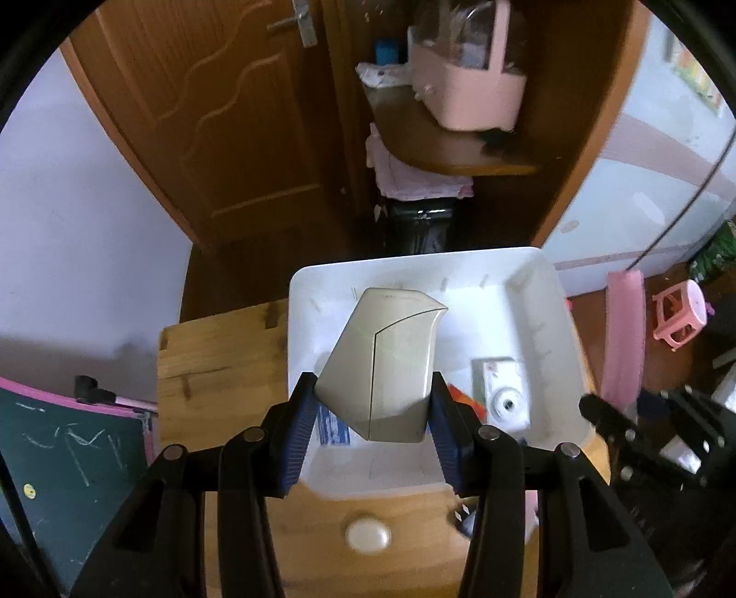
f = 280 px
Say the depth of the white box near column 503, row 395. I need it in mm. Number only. 286
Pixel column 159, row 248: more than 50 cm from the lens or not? Yes.
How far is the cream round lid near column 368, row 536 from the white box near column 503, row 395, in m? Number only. 0.23
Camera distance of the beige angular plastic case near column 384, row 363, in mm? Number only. 106
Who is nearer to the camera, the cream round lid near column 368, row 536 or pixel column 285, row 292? cream round lid near column 368, row 536
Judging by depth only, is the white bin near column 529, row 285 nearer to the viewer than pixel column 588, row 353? Yes.
